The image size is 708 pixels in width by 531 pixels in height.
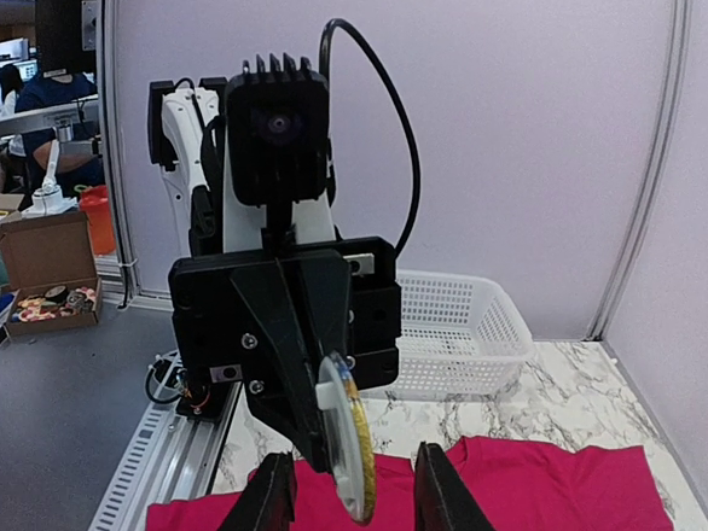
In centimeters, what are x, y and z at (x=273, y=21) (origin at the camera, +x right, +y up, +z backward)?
(-12.6, 39.2, -58.0)

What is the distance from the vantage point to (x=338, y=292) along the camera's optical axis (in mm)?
148

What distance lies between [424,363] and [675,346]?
47.7cm

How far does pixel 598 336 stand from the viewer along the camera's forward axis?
0.84 metres

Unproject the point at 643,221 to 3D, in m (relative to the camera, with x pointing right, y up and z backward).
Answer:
(0.592, 0.088, -0.708)

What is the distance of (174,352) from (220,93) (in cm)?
44.6

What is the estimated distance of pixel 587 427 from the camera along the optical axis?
56.9cm

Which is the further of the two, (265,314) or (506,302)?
(506,302)

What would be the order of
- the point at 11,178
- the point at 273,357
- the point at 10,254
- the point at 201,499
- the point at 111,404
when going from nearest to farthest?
1. the point at 273,357
2. the point at 201,499
3. the point at 111,404
4. the point at 10,254
5. the point at 11,178

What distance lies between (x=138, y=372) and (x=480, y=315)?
627 mm

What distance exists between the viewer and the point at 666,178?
641mm

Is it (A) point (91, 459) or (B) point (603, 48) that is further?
(B) point (603, 48)

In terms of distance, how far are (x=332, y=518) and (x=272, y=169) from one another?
42.6cm

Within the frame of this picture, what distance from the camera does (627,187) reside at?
705 millimetres

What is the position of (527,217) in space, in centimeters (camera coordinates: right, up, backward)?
(32.8, 8.9, -73.8)

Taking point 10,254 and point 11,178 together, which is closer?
point 10,254

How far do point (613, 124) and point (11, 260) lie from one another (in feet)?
4.01

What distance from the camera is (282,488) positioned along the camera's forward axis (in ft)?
0.26

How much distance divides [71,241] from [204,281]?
758 mm

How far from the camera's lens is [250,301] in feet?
0.47

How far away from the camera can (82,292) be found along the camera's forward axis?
72.8 centimetres

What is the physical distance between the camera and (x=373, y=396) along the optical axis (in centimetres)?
62.1

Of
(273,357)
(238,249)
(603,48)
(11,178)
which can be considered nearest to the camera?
(273,357)
